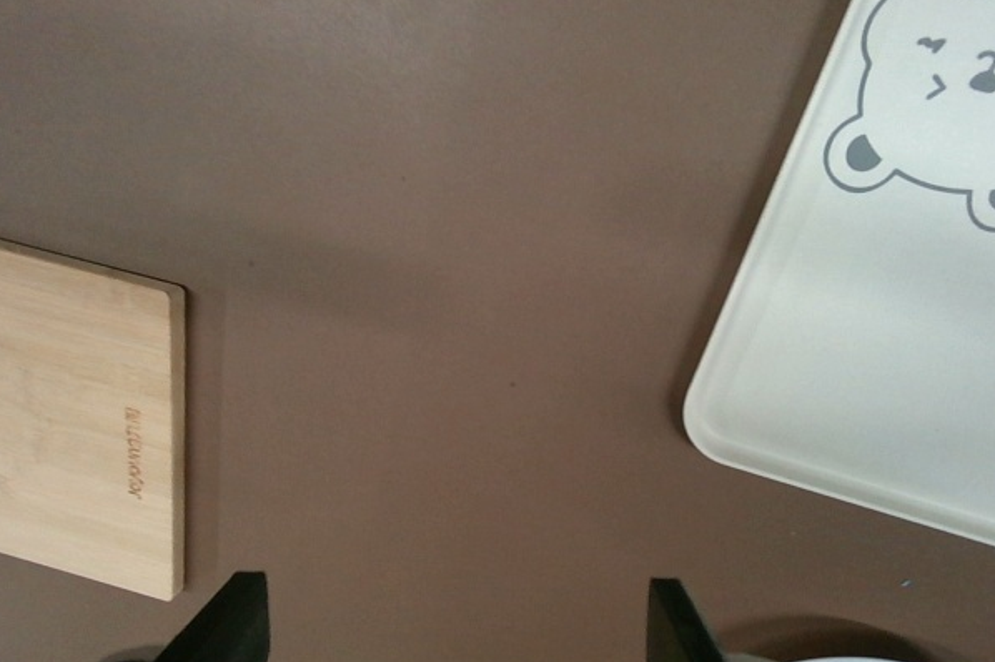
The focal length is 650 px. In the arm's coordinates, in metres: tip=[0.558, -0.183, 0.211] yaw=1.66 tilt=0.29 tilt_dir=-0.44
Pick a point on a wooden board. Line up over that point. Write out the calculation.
Wooden board: at (70, 341)
Where the gripper would land: (537, 351)
Offset right in the picture: about -0.289 m
Offset up in the picture: about 0.004 m
Picture right, in the arm's axes = (cos(yaw), sin(yaw)) = (cos(1.66), sin(1.66)) = (-0.089, 0.996)
Picture up, in the arm's axes = (-sin(yaw), cos(yaw)) = (-0.996, -0.089)
Move = offset right * picture right + offset up * picture up = -0.289 * (-0.089, 0.996) + 0.004 * (-0.996, -0.089) = (0.022, -0.288) m
New position = tip + move = (0.558, -0.183) + (0.022, -0.288) = (0.580, -0.471) m
Distance to move = sqrt(0.022^2 + (-0.288)^2) = 0.289 m
Lined up to begin with (within 0.02 m)? 0.289 >= 0.02, so no
